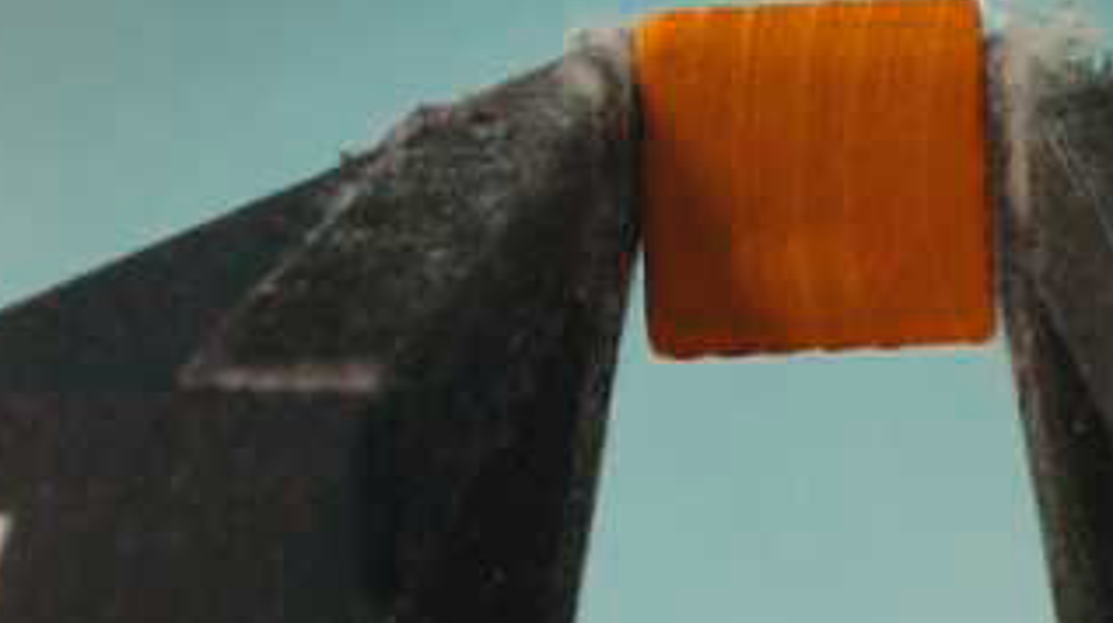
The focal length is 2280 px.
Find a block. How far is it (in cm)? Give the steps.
Position in the image: (813, 169)
Edges: (642, 188), (992, 167)
Apparent size = sqrt((992 - 642)**2 + (188 - 167)**2) = 351 px
Real size ~ 2.1 cm
Distance from the camera = focal length * real size / apparent size = 2280 * 2.1 / 351 = 13.6 cm
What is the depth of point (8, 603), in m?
0.076
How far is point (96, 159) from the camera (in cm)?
32.6
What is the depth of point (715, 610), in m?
0.317
